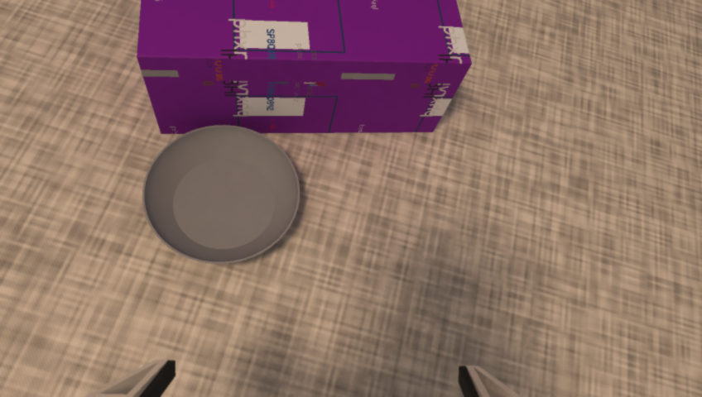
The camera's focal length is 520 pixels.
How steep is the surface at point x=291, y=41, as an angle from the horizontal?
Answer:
0°
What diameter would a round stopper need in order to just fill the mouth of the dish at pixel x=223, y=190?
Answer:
8.0 cm
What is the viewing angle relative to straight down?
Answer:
26°
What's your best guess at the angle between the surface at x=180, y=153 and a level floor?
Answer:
51°
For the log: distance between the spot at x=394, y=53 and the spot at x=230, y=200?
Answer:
12.0 cm
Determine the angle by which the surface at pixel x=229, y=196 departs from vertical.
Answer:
90°
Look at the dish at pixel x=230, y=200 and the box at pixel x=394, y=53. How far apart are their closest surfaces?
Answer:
0.5 cm
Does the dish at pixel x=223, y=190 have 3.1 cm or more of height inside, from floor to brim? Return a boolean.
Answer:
false
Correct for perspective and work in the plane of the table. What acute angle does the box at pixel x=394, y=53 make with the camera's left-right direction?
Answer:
6°
